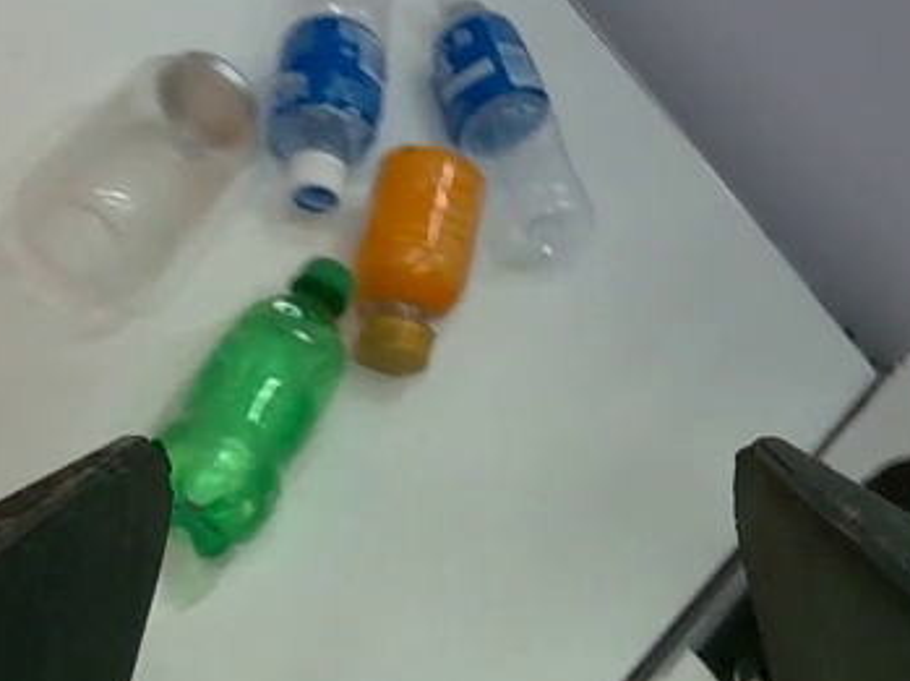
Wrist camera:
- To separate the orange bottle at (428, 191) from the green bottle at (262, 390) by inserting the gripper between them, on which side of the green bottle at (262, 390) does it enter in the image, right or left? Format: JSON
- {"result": "right"}
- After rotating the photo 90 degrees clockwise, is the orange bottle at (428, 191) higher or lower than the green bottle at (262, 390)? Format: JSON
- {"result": "lower"}
